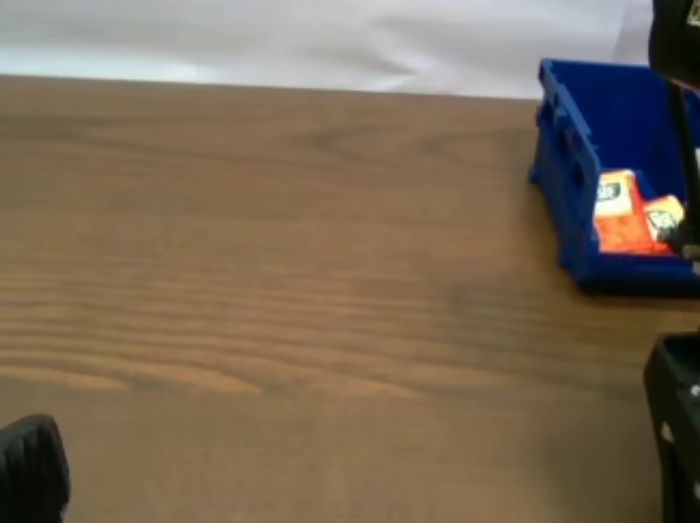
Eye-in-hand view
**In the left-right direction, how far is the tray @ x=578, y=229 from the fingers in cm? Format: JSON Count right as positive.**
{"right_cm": 8.8}

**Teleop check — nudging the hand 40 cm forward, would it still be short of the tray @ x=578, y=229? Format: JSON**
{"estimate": false}

